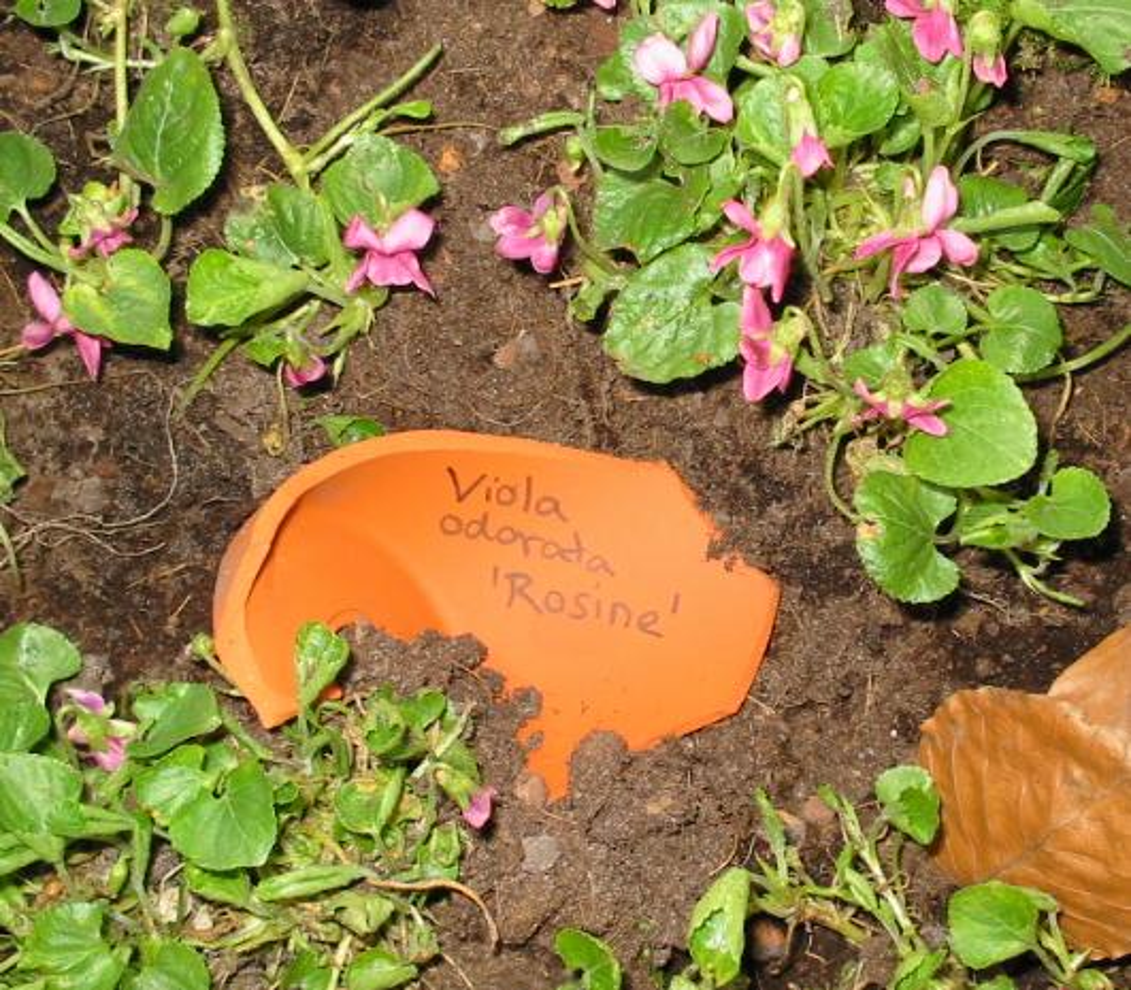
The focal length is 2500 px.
### Planning a pinch grasp: is the terracotta pot shard @ (x=503, y=584) narrower than the 2.7 cm finger gap?
No.

### The pink violet blossom @ (x=927, y=235) — how wide is it in reality? Roughly is fine. Use a full sentence.
The real-world width of the pink violet blossom @ (x=927, y=235) is close to 2 cm.

### Depth reading at the terracotta pot shard @ (x=503, y=584)? Roughly is fine. Use a full sentence.
The camera is separated from the terracotta pot shard @ (x=503, y=584) by 53 cm.

### What's the minimum gripper opening that fits around the green leaf @ (x=173, y=133)? Roughly is fine. Use a full sentence.
The real-world width of the green leaf @ (x=173, y=133) is close to 2 cm.

### So how far is the green leaf @ (x=173, y=133) from the pink violet blossom @ (x=927, y=235)? Roughly is fine. Use a full sentence.
Taking depth into account, the green leaf @ (x=173, y=133) and the pink violet blossom @ (x=927, y=235) are 15 cm apart.

### How far from the camera would you say the green stem @ (x=363, y=111) is? Roughly is fine. Use a full sentence.
Looking through the camera, the green stem @ (x=363, y=111) is about 52 cm away.

### In the real world, how long is the terracotta pot shard @ (x=503, y=584)? Roughly is fine. Use a full sentence.
At its longest, the terracotta pot shard @ (x=503, y=584) measures roughly 11 cm.

